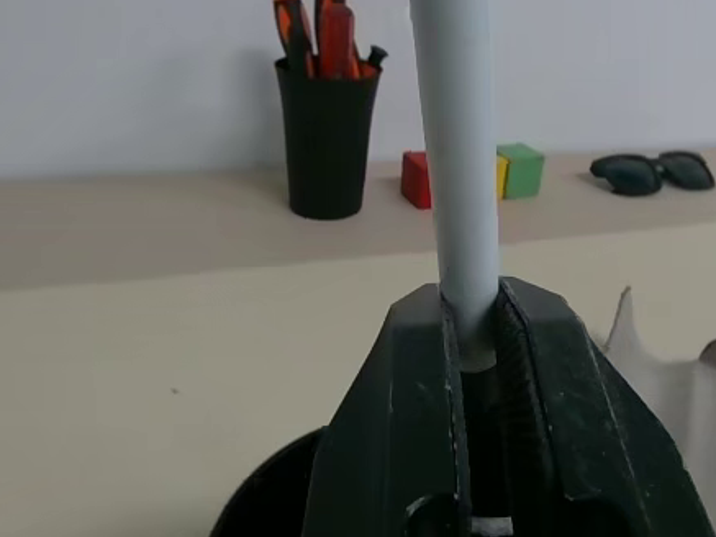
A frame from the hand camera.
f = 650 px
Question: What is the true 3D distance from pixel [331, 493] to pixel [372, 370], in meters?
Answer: 0.017 meters

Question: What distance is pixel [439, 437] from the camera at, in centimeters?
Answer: 6.3 centimeters

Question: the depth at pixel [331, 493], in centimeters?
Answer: 6.2 centimeters

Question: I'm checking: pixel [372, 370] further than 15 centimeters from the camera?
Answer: no

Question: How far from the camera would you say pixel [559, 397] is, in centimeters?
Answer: 6.6 centimeters

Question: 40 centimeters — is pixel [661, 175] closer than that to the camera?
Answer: no

